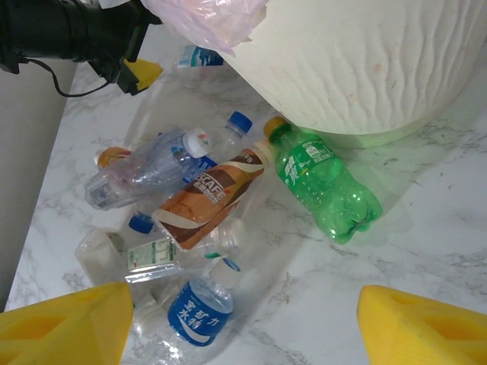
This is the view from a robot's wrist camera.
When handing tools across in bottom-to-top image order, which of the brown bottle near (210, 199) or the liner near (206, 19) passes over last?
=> the liner
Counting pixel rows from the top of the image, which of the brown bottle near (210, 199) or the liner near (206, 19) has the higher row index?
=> the brown bottle
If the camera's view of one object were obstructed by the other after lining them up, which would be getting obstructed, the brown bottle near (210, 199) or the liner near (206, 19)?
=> the brown bottle
